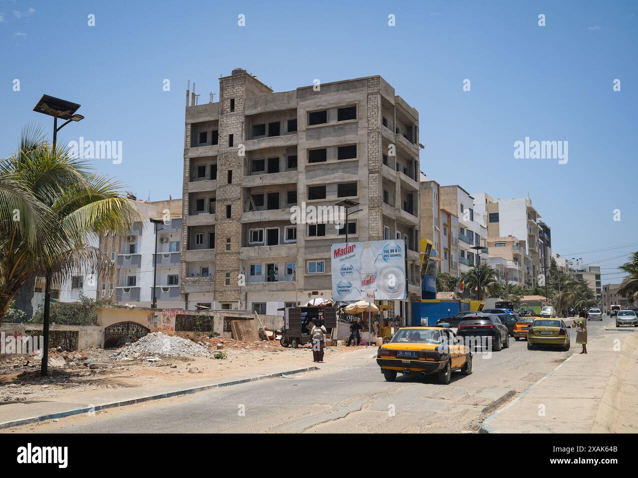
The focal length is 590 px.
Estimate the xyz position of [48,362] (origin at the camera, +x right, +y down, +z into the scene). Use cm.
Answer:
(-911, 417, 1991)

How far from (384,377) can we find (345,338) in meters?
18.9

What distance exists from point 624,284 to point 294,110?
38.2m

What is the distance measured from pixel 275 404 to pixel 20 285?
8.44 metres

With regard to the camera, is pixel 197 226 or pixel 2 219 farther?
pixel 197 226

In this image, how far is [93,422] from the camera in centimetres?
1090

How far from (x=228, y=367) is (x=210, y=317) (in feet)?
42.9

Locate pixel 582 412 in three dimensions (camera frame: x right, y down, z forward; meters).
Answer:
(4.47, 2.94, 10.04)

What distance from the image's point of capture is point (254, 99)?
190 ft

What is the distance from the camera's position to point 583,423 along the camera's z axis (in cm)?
897

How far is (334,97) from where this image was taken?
179ft

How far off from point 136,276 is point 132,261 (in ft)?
5.69

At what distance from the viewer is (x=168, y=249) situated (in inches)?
2528

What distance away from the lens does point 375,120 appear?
173 feet

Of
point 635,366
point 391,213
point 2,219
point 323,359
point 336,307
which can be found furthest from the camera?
point 391,213

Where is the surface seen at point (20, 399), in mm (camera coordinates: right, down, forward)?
(-6811, 3674, 13488)

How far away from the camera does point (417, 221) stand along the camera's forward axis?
197 feet

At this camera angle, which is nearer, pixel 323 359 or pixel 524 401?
pixel 524 401

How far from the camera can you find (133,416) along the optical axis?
38.1ft

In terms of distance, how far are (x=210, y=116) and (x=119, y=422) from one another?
170 ft

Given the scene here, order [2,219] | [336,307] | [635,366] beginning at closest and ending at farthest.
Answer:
[2,219]
[635,366]
[336,307]

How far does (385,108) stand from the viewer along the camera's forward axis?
185 feet

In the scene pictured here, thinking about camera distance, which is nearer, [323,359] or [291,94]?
[323,359]
